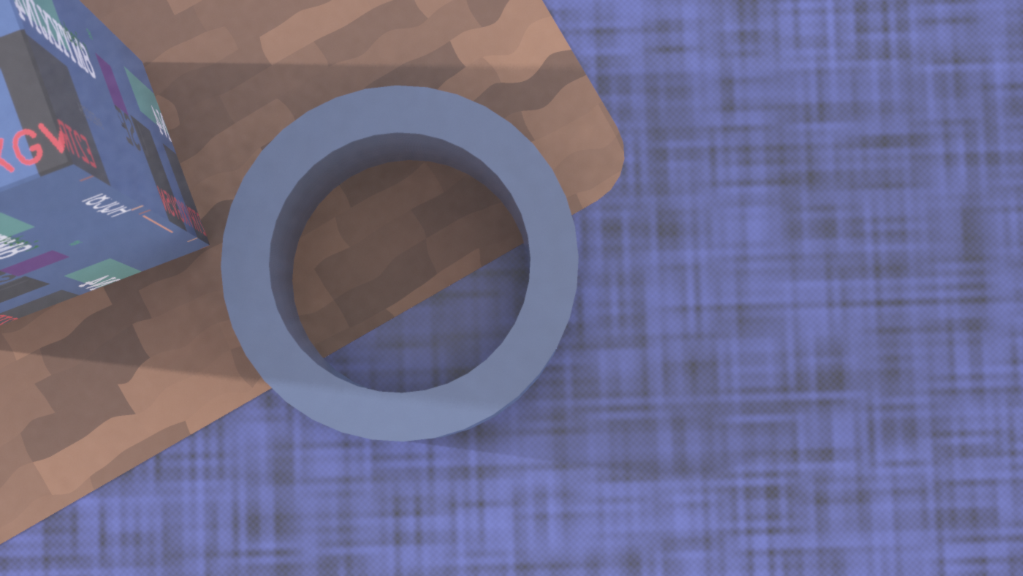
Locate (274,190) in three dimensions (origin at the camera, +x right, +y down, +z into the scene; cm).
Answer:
(-6.9, -2.8, 46.7)

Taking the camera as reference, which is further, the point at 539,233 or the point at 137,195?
the point at 539,233

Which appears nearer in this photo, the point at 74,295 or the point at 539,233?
the point at 539,233

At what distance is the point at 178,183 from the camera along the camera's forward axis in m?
0.497

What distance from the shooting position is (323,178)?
0.491 m

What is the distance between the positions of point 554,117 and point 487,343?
76 mm

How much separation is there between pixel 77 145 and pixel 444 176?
16.7cm

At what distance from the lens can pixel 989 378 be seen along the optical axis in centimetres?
50.9

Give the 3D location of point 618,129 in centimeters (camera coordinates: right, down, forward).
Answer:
(3.5, -5.1, 51.7)

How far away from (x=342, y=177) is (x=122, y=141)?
0.095 m

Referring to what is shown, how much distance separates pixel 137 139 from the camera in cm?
45.3

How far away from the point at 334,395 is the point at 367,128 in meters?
0.078

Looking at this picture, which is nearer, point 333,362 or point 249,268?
point 249,268

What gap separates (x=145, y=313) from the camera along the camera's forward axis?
51.2 cm

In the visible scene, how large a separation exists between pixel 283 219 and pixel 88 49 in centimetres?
7.8

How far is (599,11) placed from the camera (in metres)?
0.520

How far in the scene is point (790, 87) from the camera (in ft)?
1.699

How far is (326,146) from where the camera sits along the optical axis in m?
0.468

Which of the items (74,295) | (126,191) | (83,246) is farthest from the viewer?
(74,295)

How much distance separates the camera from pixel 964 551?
504mm

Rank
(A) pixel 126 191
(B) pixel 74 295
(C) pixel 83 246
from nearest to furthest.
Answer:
(A) pixel 126 191, (C) pixel 83 246, (B) pixel 74 295

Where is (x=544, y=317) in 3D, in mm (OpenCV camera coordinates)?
(9, 9, 463)

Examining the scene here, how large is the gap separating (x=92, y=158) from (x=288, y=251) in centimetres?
12.6
